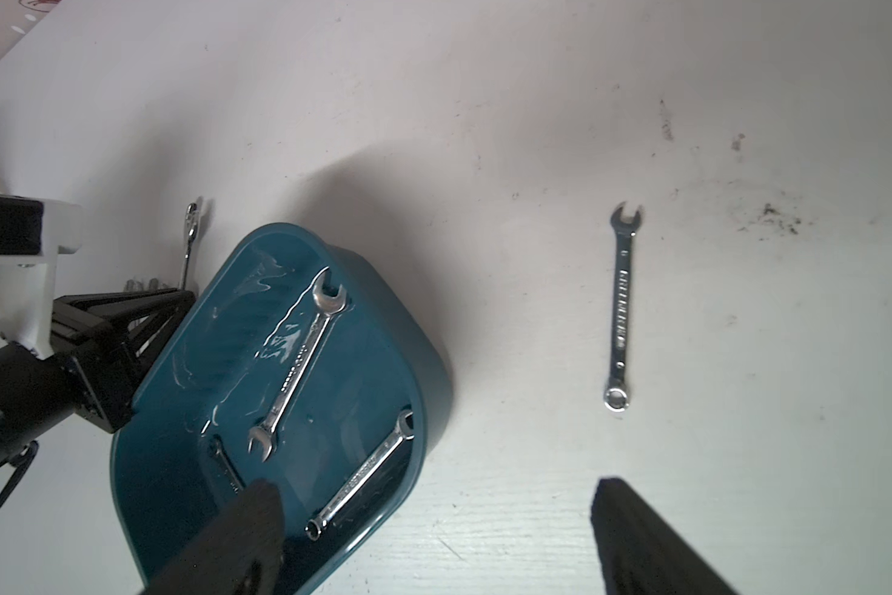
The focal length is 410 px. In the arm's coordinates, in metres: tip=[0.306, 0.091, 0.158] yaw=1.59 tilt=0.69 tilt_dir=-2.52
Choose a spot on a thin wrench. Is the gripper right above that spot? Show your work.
Thin wrench: pixel (227, 464)
Where the gripper would land: (548, 384)
Offset right in the picture ≈ -0.250 m
Offset up in the picture ≈ -0.078 m
Picture right, in the arm's axes = (cos(yaw), sin(yaw)) = (cos(1.59), sin(1.59)) = (-0.019, 1.000)
Picture up, in the arm's axes = (-sin(yaw), cos(yaw)) = (-1.000, -0.019)
Move = offset right * picture right + offset up * picture up = -0.250 * (-0.019, 1.000) + (-0.078) * (-1.000, -0.019) = (0.083, -0.249) m
New position = tip + move = (0.306, 0.091) + (0.083, -0.249) = (0.389, -0.158) m
Length of the move = sqrt(0.083^2 + (-0.249)^2) = 0.262 m
Lined up (within 0.02 m)? 0.262 >= 0.02, so no
